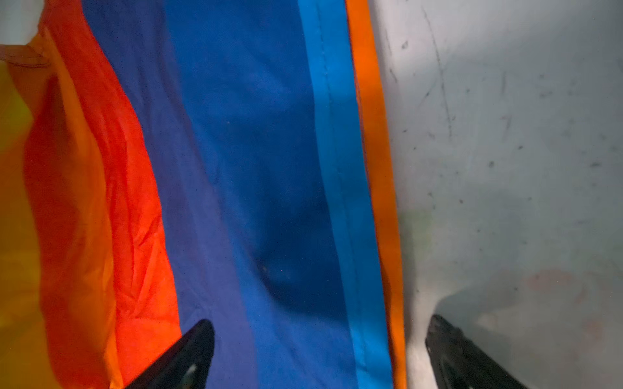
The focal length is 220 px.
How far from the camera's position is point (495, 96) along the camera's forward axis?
8.1 centimetres

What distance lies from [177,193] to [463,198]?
0.149 metres

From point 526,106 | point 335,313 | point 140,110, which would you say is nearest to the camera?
point 526,106

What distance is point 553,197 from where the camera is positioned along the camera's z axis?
0.077 metres

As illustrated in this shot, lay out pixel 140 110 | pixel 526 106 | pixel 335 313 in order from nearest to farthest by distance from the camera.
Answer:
1. pixel 526 106
2. pixel 335 313
3. pixel 140 110

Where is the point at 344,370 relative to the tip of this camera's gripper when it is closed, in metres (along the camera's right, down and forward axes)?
(0.014, 0.026, 0.012)

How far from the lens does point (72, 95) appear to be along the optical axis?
16.2 cm

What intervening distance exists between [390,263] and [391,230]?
0.013 m

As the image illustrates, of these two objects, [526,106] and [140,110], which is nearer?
[526,106]

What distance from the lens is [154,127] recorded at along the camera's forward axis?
0.130m

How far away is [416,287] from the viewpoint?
98mm

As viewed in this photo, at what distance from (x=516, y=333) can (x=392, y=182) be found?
0.072 meters

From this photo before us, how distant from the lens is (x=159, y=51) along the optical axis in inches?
4.43

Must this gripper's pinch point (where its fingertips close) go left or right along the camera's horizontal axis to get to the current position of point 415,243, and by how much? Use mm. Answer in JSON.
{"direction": "right", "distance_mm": 44}

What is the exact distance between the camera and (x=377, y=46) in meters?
0.093

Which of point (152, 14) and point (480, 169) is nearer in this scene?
point (480, 169)

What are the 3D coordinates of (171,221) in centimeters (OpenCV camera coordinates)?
(-9.2, 1.1, 13.8)

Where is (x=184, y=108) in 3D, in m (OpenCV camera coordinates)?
(-0.067, -0.045, 0.111)

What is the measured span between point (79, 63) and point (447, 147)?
0.241 metres

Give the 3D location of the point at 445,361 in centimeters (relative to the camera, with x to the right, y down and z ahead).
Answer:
(4.7, 5.5, 8.1)

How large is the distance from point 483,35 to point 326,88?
5.9 centimetres

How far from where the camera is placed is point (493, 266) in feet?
0.282

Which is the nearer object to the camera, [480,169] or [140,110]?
[480,169]

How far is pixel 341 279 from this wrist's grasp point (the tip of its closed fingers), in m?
0.022

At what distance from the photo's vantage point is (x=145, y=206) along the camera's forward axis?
149mm

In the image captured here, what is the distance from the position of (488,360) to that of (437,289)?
2.8 cm

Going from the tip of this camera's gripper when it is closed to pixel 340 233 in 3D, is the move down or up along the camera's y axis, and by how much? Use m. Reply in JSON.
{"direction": "up", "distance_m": 0.037}
